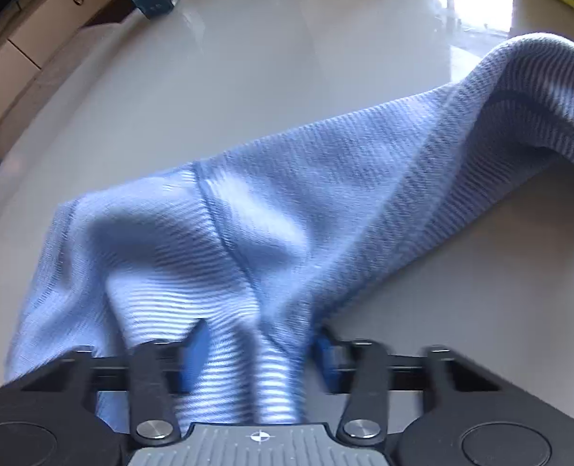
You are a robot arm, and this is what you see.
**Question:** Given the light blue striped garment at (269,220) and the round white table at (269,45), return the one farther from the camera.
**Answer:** the round white table

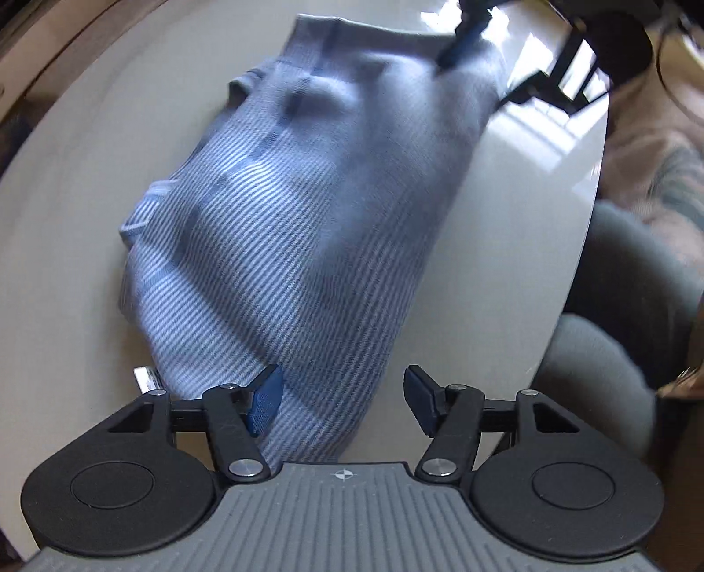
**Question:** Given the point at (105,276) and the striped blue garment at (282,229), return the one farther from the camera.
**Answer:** the point at (105,276)

